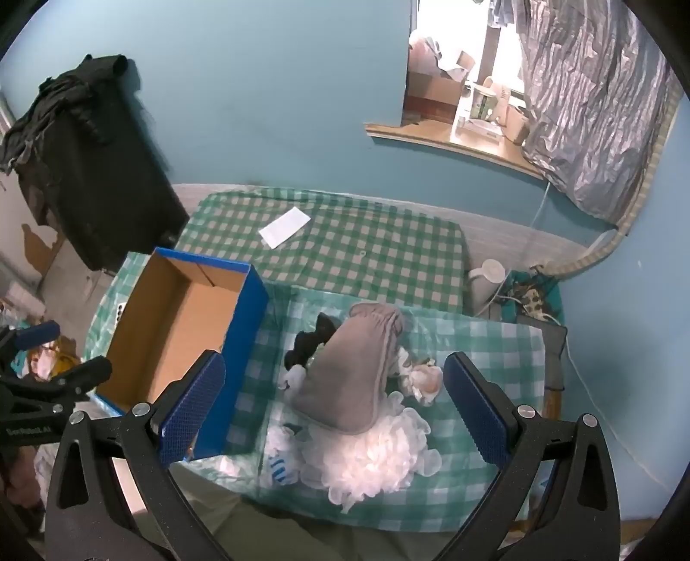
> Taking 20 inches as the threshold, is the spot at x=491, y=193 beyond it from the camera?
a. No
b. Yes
b
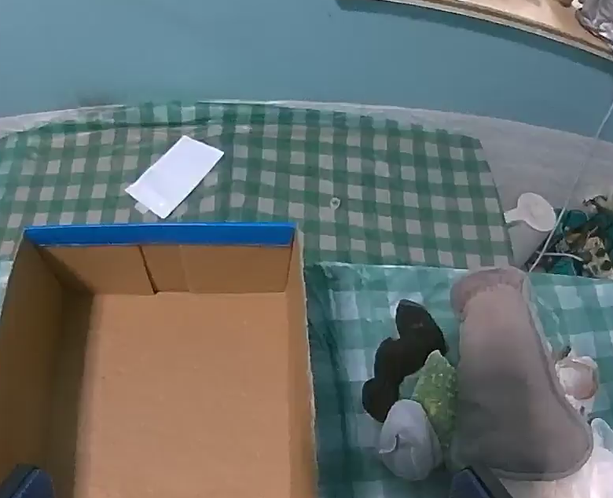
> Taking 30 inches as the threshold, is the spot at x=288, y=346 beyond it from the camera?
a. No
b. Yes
a
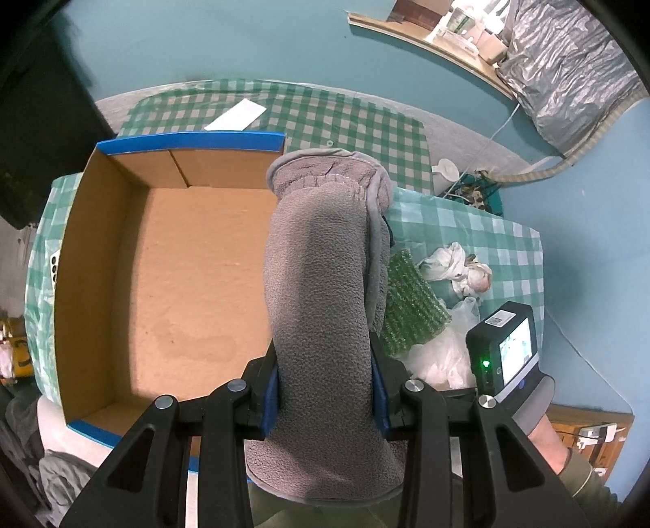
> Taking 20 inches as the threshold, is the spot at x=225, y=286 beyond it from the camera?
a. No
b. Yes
a
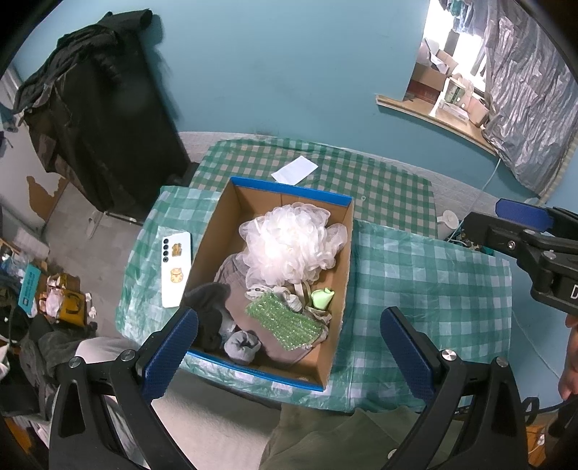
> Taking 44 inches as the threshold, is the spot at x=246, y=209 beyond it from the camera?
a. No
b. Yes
a
